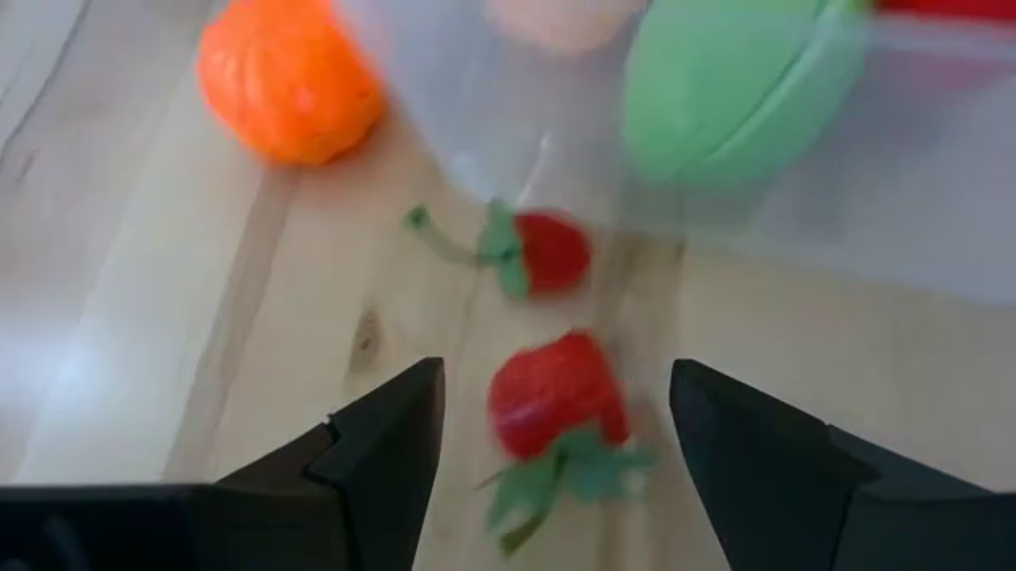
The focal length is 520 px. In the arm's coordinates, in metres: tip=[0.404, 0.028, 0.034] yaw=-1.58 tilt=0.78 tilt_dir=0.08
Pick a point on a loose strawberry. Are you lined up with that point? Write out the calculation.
Loose strawberry: at (553, 395)
Spot straight below the gripper: (560, 383)
Gap right in the image ≈ -0.002 m
Gap up in the image ≈ -0.002 m
Image right, in the arm's axes = (cos(yaw), sin(yaw)) = (cos(-1.58), sin(-1.58)) = (-0.009, -1.000)
Image up, in the arm's axes = (-sin(yaw), cos(yaw)) = (1.000, -0.009)
Move = gap right × image right + gap up × image up = -0.002 × (-0.009, -1.000) + (-0.002) × (1.000, -0.009) = (-0.002, 0.002) m
Target = tip + move = (0.404, 0.028) + (-0.002, 0.002) = (0.402, 0.030) m
Distance to move = √((-0.002)² + 0.002²) = 0.003 m
Lined up (within 0.02 m)? 0.003 < 0.02, so yes
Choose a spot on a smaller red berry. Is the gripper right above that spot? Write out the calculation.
Smaller red berry: at (546, 251)
Spot straight below the gripper: (560, 383)
Gap right in the image ≈ -0.002 m
Gap up in the image ≈ 0.036 m
Image right, in the arm's axes = (cos(yaw), sin(yaw)) = (cos(-1.58), sin(-1.58)) = (-0.009, -1.000)
Image up, in the arm's axes = (-sin(yaw), cos(yaw)) = (1.000, -0.009)
Move = gap right × image right + gap up × image up = -0.002 × (-0.009, -1.000) + 0.036 × (1.000, -0.009) = (0.036, 0.002) m
Target = tip + move = (0.404, 0.028) + (0.036, 0.002) = (0.440, 0.030) m
Distance to move = √(0.036² + 0.002²) = 0.036 m
Lined up (within 0.02 m)? 0.036 ≥ 0.02, so no
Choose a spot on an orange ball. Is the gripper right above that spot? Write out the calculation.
Orange ball: at (289, 80)
Spot straight below the gripper: (560, 383)
Gap right in the image ≈ -0.069 m
Gap up in the image ≈ 0.080 m
Image right, in the arm's axes = (cos(yaw), sin(yaw)) = (cos(-1.58), sin(-1.58)) = (-0.009, -1.000)
Image up, in the arm's axes = (-sin(yaw), cos(yaw)) = (1.000, -0.009)
Move = gap right × image right + gap up × image up = -0.069 × (-0.009, -1.000) + 0.080 × (1.000, -0.009) = (0.081, 0.068) m
Target = tip + move = (0.404, 0.028) + (0.081, 0.068) = (0.485, 0.096) m
Distance to move = √(0.081² + 0.068²) = 0.106 m
Lined up (within 0.02 m)? 0.106 ≥ 0.02, so no
